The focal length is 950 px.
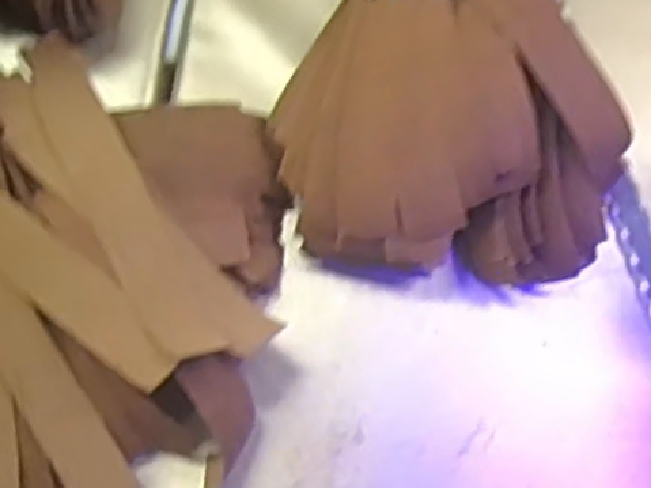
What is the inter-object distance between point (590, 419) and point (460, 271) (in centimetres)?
6.5

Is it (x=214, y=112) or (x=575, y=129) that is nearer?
(x=575, y=129)

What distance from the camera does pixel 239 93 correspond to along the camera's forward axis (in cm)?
34.0

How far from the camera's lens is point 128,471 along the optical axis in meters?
0.30

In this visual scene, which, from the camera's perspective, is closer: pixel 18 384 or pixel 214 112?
pixel 18 384

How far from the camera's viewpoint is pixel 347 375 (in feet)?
1.03

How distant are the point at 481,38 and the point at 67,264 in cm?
14.7

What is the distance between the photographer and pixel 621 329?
319 mm

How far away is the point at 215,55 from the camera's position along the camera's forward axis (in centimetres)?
35.0

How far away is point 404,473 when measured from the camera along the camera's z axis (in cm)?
30.5

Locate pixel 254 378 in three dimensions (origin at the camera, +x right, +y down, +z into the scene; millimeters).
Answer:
(-23, 44, 315)

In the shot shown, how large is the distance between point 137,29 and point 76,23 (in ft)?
0.10

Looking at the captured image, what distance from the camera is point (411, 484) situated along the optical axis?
30.4cm

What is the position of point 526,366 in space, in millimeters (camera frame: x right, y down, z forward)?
(67, 41, 318)

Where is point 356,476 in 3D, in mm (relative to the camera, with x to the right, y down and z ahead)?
(10, 73, 304)

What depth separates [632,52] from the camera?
0.35 metres

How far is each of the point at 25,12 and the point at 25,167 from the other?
7.0 centimetres

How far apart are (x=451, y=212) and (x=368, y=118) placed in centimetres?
4.1

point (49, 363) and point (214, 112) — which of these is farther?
point (214, 112)

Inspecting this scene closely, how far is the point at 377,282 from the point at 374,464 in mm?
60

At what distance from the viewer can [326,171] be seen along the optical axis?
30.9cm
